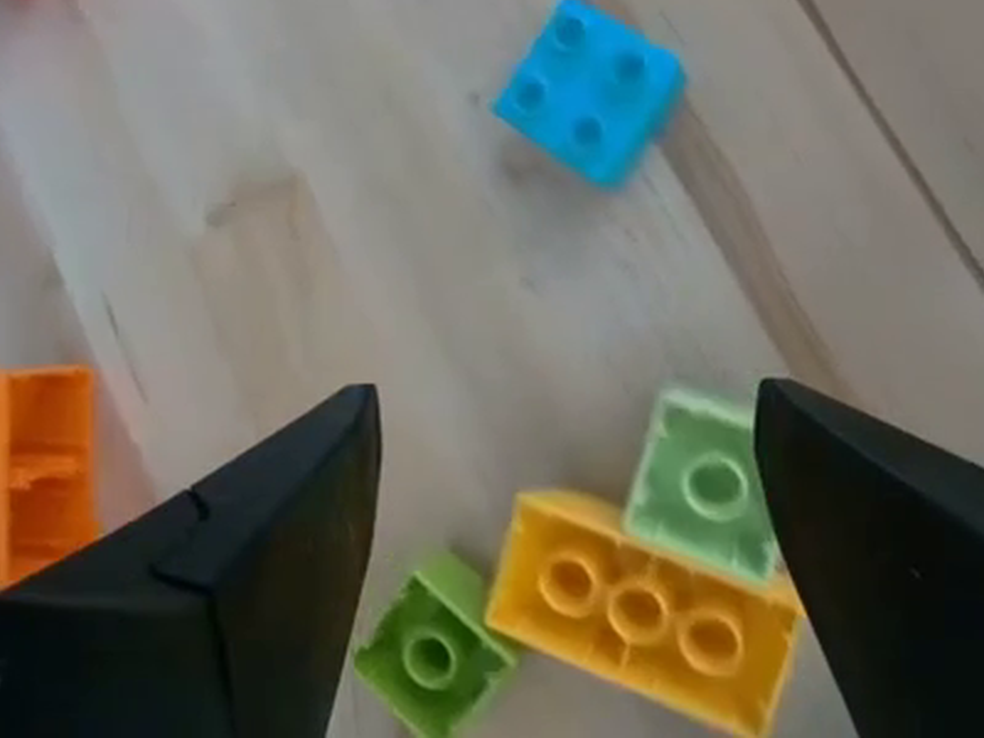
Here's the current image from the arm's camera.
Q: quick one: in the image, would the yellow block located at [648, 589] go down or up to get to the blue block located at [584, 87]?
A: up
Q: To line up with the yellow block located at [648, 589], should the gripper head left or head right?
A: right
